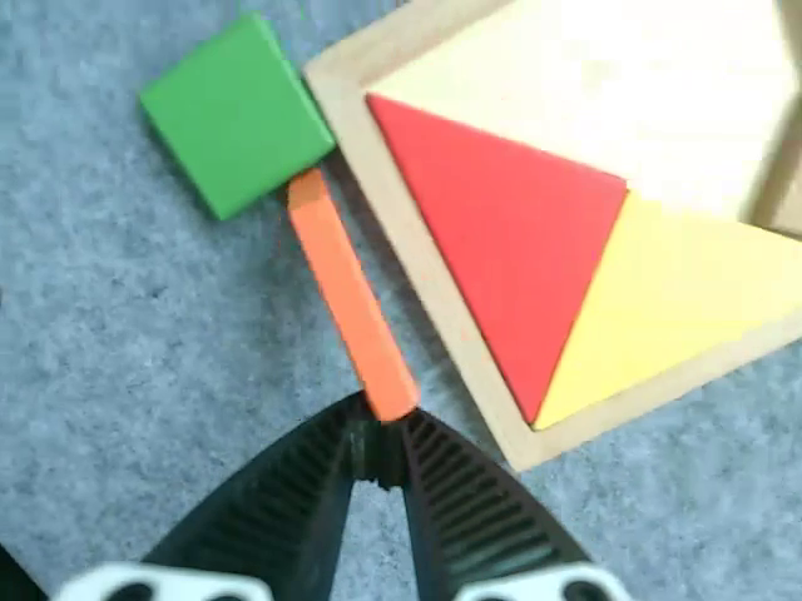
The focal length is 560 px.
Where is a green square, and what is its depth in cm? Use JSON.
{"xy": [238, 118], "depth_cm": 13.4}
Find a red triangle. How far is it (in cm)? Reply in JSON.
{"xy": [519, 218], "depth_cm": 14.2}
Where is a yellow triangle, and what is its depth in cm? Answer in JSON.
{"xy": [686, 281], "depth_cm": 14.4}
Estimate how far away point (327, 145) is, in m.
0.136
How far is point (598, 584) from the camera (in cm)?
7.3
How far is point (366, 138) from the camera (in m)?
0.137
